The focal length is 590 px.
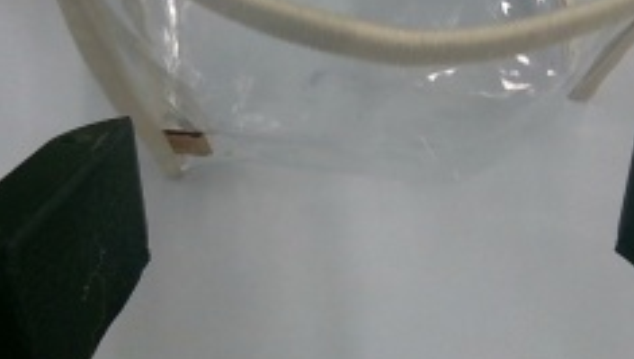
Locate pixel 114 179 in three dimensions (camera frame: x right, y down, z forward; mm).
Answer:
(-30, 0, 88)

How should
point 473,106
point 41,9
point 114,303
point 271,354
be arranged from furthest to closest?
point 41,9, point 473,106, point 271,354, point 114,303

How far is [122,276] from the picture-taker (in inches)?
3.61

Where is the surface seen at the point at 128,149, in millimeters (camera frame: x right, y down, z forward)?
(-29, -5, 92)

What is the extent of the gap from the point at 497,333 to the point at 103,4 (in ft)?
0.763

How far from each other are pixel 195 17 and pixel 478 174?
0.588 feet

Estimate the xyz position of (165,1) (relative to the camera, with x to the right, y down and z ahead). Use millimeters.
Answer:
(-85, -101, 332)

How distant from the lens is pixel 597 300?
0.957 ft

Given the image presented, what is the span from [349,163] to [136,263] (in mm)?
221

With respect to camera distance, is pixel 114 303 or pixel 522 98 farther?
pixel 522 98

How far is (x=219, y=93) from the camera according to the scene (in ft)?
1.053

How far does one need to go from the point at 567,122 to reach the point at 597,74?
3.2 centimetres

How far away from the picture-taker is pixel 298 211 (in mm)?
307

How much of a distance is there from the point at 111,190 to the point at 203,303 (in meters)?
0.222

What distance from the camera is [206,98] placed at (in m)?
0.321

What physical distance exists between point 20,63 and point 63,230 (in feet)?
0.969

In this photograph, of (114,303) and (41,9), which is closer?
(114,303)

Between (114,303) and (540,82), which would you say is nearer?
(114,303)

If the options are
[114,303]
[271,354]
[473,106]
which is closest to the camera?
[114,303]

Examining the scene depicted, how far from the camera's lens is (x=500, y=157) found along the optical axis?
308 mm

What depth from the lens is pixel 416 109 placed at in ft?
1.032

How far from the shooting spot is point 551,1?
321mm

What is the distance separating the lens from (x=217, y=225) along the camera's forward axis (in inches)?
12.09
